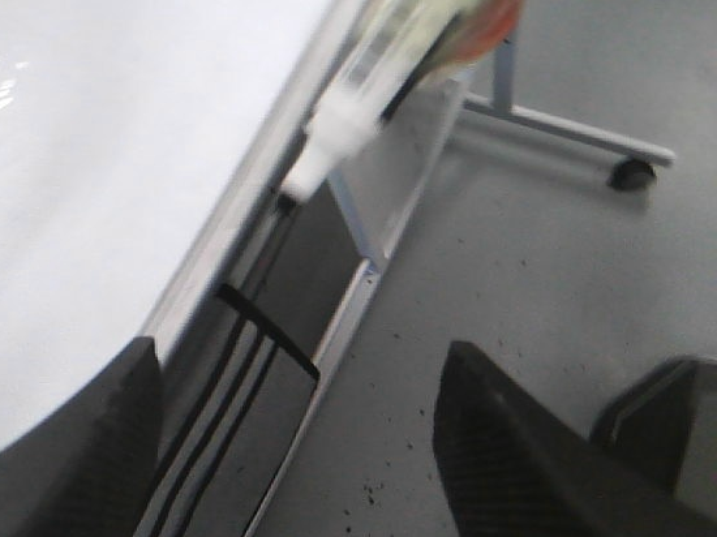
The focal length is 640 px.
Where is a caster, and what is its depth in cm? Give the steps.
Position in the image: (632, 172)
Edge pixels: (632, 159), (632, 192)
Span in the image = 192 - 159 = 33 px
True span: about 5.7 cm
Depth = focal length * true span / span in the image = 640 * 5.7 / 33 = 110.5 cm
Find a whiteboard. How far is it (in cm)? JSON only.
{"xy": [41, 175], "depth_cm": 28.6}
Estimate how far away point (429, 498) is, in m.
0.996
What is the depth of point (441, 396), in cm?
11.1
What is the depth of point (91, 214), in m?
0.299
